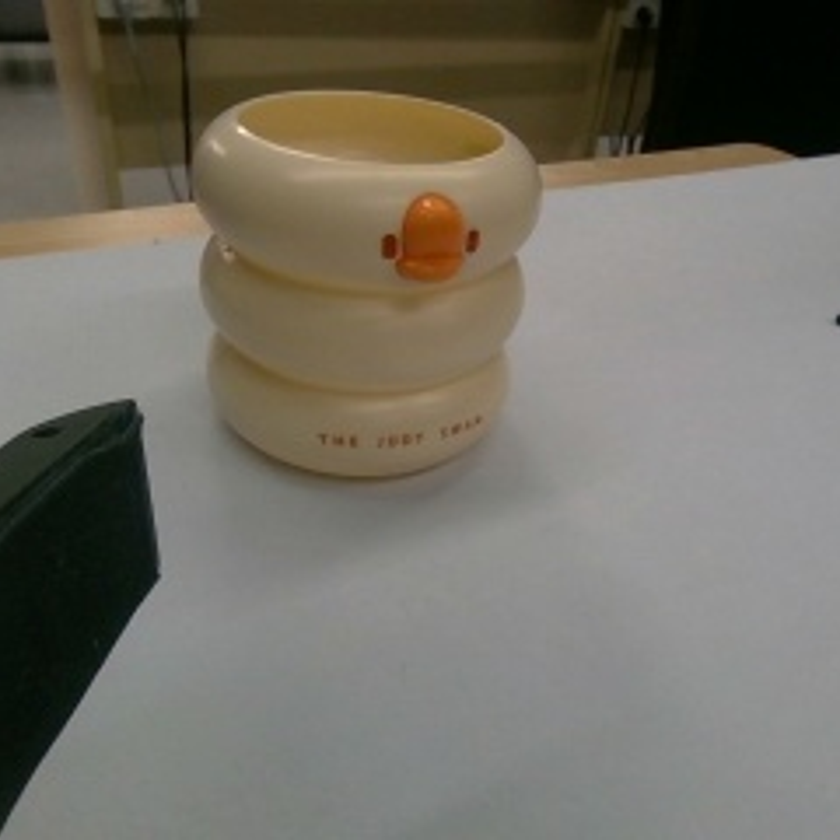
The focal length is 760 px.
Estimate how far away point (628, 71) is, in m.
1.899
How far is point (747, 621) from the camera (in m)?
0.213
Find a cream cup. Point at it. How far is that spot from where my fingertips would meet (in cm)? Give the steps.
Where the fingertips would meet: at (515, 433), depth ≈ 11.2 cm
Cream cup: at (362, 278), depth ≈ 19.8 cm
Ahead = object depth - fingertip depth = 19.8 - 11.2 = 8.6 cm
Right of the fingertips ≈ -3.2 cm
Down from the fingertips ≈ -3.9 cm
Straight-line distance = sqrt(ahead^2 + right^2 + down^2) = sqrt(8.6^2 + (-3.2)^2 + (-3.9)^2) = 10.0 cm
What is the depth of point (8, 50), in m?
3.609
